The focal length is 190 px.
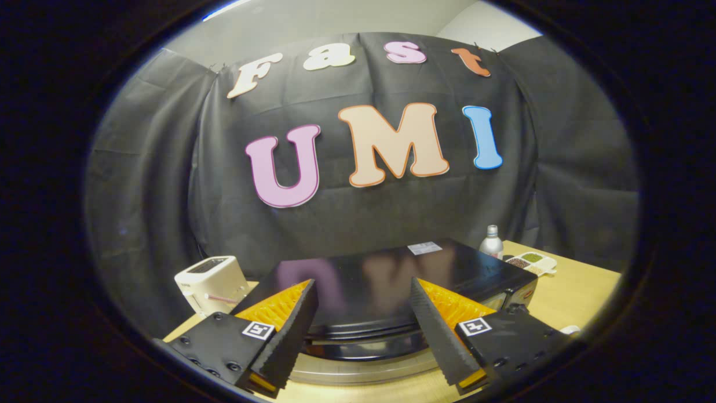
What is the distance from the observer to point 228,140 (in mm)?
618

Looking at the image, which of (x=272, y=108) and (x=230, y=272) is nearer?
(x=230, y=272)

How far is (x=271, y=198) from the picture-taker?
0.616 m

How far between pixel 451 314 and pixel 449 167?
2.042ft

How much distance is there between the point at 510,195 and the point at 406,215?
19.53 inches

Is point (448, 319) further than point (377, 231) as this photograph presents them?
No

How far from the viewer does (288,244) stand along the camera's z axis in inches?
24.84

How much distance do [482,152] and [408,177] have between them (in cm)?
34.4

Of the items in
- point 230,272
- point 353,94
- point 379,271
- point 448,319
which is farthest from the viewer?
point 353,94

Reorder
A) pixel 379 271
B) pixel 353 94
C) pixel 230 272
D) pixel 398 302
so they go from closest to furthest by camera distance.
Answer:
pixel 398 302, pixel 379 271, pixel 230 272, pixel 353 94

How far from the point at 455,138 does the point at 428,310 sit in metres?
0.684

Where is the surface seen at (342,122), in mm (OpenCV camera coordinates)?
(-56, -308, 589)

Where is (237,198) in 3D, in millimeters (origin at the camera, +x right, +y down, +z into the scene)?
(-463, -16, 626)

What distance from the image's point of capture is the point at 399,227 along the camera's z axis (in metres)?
0.610

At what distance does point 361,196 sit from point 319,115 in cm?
36.0

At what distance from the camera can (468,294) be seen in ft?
0.459

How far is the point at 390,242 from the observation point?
2.017ft

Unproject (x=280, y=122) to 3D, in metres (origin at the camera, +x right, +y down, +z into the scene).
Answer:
(-0.291, -0.338, 0.605)

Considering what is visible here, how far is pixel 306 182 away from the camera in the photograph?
0.606 meters

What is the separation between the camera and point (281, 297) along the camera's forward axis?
0.350ft

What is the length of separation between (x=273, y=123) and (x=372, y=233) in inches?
23.12

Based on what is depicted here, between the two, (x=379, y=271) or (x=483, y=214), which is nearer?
(x=379, y=271)

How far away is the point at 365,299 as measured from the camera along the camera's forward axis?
17.0 cm
